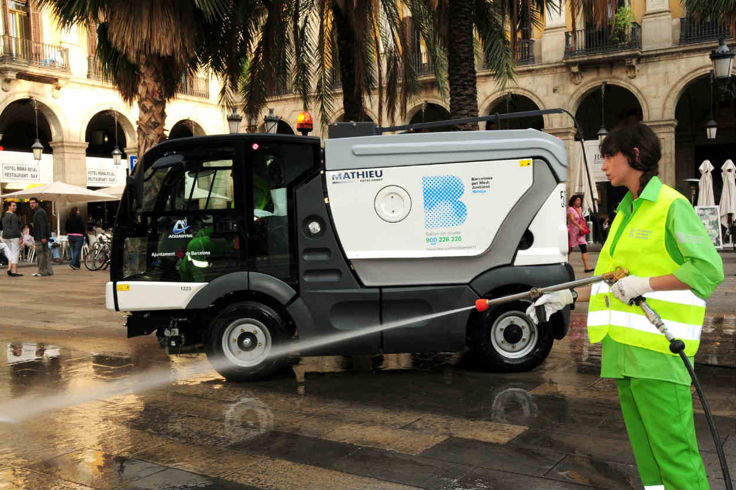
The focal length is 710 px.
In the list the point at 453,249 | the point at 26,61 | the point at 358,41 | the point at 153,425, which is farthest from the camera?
the point at 26,61

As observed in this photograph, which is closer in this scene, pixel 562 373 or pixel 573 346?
pixel 562 373

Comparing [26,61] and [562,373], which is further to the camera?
[26,61]

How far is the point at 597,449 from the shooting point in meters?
4.41

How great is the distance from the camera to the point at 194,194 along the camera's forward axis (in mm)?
6320

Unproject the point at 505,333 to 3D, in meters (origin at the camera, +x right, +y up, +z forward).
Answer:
(1.26, -0.81, 6.52)

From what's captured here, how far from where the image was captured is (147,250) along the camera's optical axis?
6422 millimetres

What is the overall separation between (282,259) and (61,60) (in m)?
25.8

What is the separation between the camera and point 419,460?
428cm

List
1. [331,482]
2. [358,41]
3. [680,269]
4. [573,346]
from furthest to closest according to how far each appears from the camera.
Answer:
[358,41] > [573,346] > [331,482] > [680,269]

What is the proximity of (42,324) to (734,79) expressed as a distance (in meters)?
22.2

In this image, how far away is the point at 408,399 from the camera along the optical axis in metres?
5.75

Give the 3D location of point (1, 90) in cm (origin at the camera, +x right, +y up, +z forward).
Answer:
(-1354, 572, 2620)

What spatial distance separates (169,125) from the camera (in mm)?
34469

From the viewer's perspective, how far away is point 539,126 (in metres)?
29.2

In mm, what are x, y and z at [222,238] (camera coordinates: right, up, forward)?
(-1291, 58, 6309)

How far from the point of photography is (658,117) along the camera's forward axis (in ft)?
80.7

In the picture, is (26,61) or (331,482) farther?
(26,61)

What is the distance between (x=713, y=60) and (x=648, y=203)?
11.6m

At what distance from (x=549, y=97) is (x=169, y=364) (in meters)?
22.2

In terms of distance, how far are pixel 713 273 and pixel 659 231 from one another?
0.83 feet

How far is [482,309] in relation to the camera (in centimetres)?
313

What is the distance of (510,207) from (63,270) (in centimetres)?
1821
